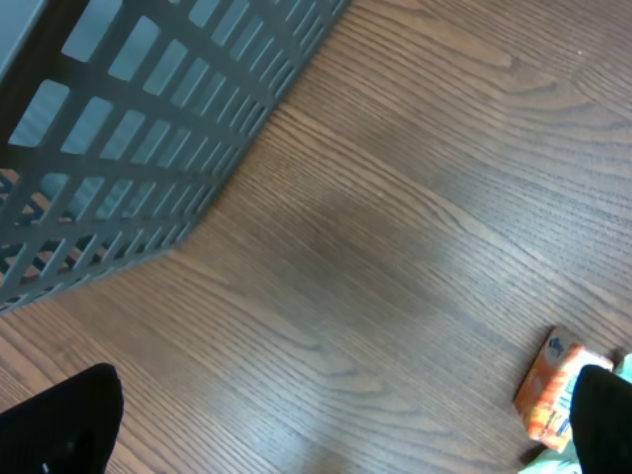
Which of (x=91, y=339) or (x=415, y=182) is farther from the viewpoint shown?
(x=91, y=339)

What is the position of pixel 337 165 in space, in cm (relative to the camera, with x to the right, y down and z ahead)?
(1.9, -6.1, 36.5)

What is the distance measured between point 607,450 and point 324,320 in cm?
29.6

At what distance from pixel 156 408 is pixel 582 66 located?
475 millimetres

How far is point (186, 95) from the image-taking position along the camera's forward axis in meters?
0.232

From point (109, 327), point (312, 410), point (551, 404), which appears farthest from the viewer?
point (109, 327)

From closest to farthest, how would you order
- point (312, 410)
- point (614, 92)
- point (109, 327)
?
1. point (614, 92)
2. point (312, 410)
3. point (109, 327)

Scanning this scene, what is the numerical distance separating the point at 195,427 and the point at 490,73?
0.406 metres

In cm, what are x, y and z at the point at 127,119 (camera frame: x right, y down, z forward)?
(-9.1, -5.7, 21.1)

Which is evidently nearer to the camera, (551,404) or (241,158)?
(551,404)

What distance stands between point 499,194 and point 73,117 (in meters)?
0.294

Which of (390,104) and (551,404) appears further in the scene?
(390,104)

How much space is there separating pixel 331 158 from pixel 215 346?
0.657ft

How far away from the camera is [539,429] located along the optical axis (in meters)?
0.288

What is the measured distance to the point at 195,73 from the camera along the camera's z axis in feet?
0.745

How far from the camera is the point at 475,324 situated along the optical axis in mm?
344

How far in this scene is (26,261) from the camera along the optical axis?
0.203 m

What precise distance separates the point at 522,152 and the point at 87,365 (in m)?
0.444

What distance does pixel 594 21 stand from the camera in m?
0.315

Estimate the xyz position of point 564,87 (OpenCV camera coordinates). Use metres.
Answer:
(0.194, -0.117, 0.322)

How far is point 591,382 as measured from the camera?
0.086 metres

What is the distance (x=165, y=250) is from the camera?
0.368 m

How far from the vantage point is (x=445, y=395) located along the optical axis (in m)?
0.351
